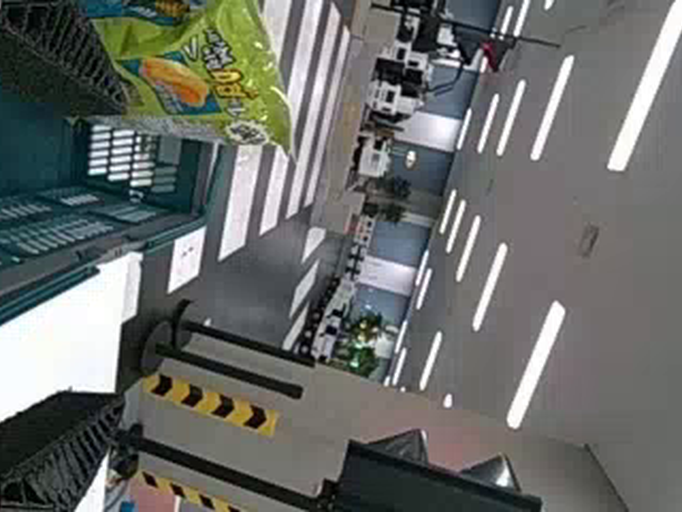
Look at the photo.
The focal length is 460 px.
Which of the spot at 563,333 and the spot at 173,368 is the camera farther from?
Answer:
The spot at 563,333.
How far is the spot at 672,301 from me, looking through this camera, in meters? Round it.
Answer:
About 2.7 m.
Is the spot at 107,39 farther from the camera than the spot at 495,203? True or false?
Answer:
False.
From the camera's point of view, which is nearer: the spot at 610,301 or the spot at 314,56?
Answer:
The spot at 610,301.
